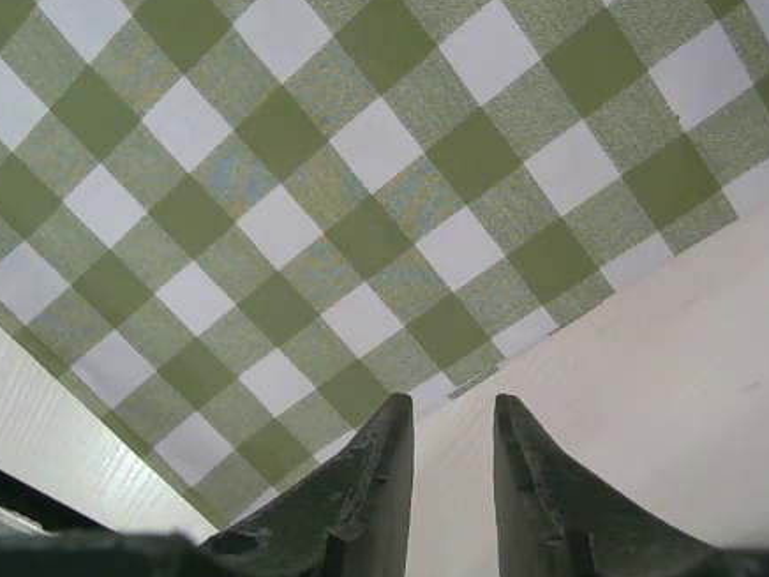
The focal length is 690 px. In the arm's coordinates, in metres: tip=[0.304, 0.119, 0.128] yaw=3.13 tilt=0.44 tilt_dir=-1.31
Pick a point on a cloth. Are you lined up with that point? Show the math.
Cloth: pixel (270, 164)
Going straight down, the gripper lands at: (490, 229)
Error right in the image: about -0.080 m
Error up in the image: about 0.022 m
Image right, in the arm's axes = (cos(yaw), sin(yaw)) = (cos(3.13), sin(3.13)) = (-1.000, 0.012)
Image up, in the arm's axes = (-sin(yaw), cos(yaw)) = (-0.012, -1.000)
Move = error right * image right + error up * image up = -0.080 * (-1.000, 0.012) + 0.022 * (-0.012, -1.000) = (0.080, -0.023) m
New position = tip + move = (0.304, 0.119) + (0.080, -0.023) = (0.384, 0.096) m
Length of the move = sqrt(0.080^2 + (-0.023)^2) = 0.083 m
Lined up (within 0.02 m)? 0.083 >= 0.02, so no
